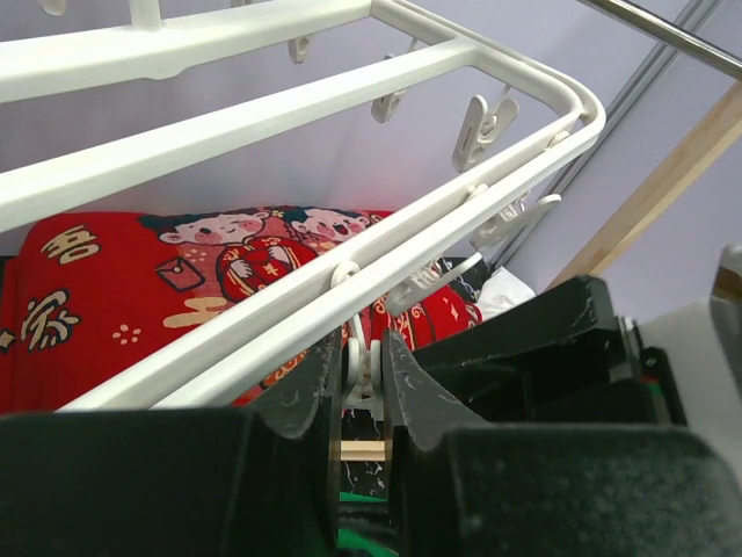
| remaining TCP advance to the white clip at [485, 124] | 14.0 cm |
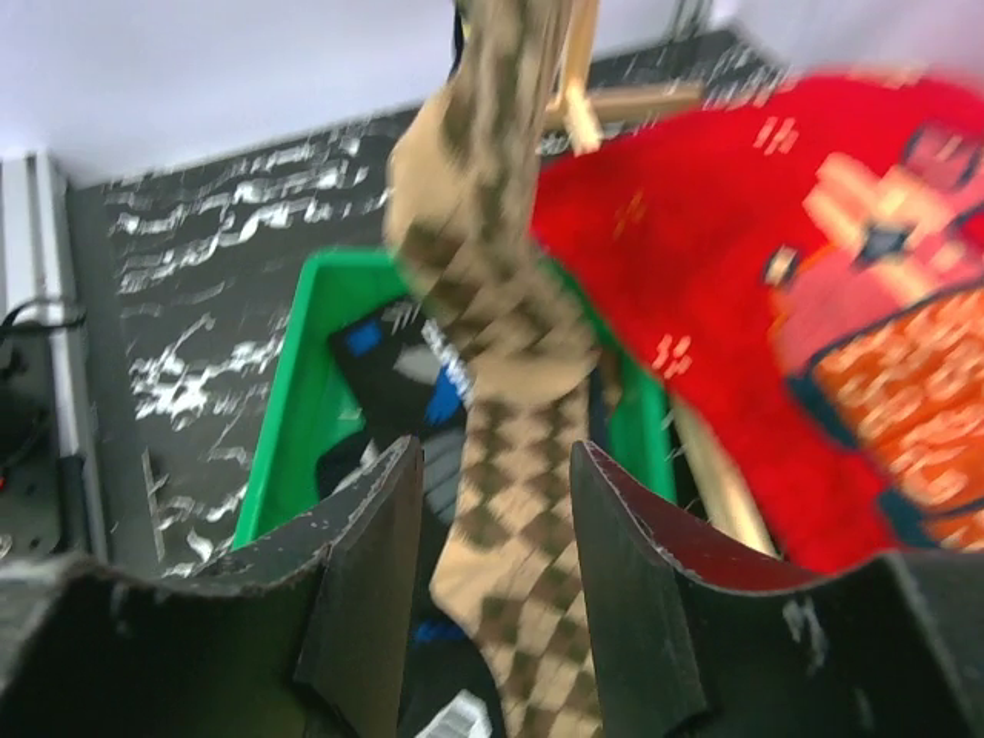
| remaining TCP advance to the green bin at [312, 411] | 16.8 cm |
